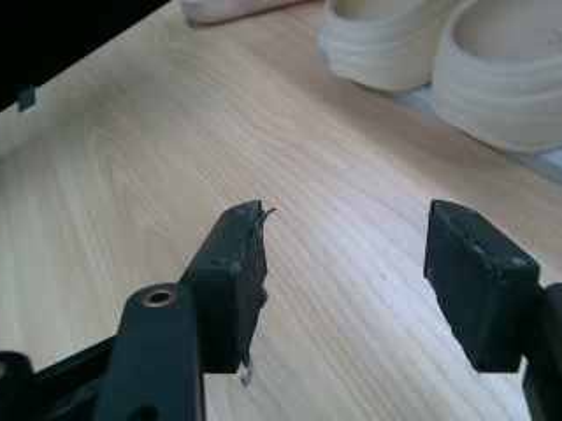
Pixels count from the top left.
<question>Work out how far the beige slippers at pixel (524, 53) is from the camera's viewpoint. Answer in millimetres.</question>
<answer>193</answer>
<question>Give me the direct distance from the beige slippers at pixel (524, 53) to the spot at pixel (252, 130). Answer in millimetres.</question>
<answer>187</answer>
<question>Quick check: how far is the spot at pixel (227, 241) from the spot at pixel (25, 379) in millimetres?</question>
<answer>39</answer>
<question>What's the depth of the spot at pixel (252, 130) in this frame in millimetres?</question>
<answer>300</answer>
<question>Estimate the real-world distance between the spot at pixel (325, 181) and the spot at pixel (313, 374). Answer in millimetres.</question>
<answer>117</answer>
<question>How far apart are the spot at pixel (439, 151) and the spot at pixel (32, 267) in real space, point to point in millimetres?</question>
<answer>302</answer>
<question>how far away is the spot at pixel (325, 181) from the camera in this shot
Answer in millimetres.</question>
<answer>246</answer>
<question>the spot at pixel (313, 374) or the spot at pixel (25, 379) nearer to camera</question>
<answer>spot at pixel (25, 379)</answer>
